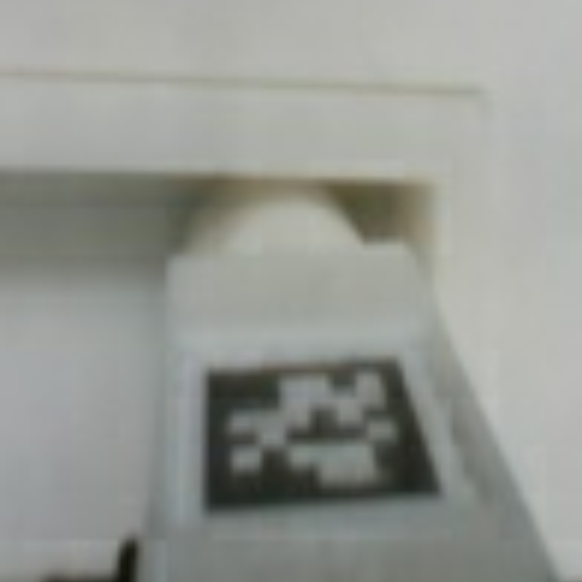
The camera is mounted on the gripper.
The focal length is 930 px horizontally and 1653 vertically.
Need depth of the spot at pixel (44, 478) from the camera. The camera sees the spot at pixel (44, 478) at a depth of 15.0 cm.
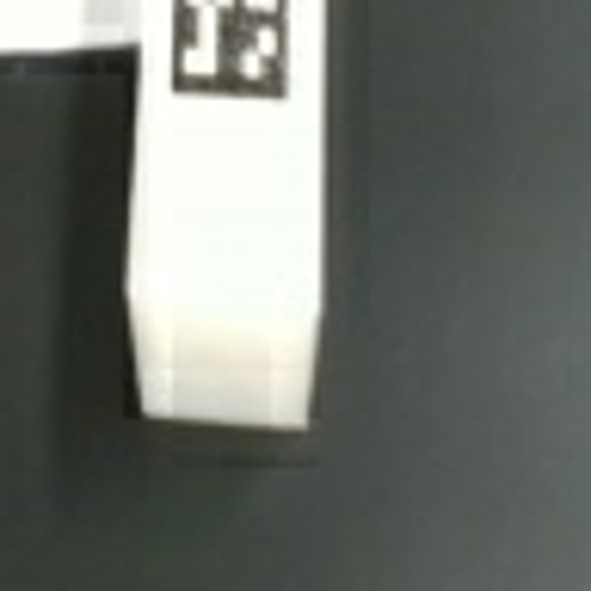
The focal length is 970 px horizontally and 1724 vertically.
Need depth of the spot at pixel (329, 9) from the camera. The camera sees the spot at pixel (329, 9) at a depth of 19.9 cm.
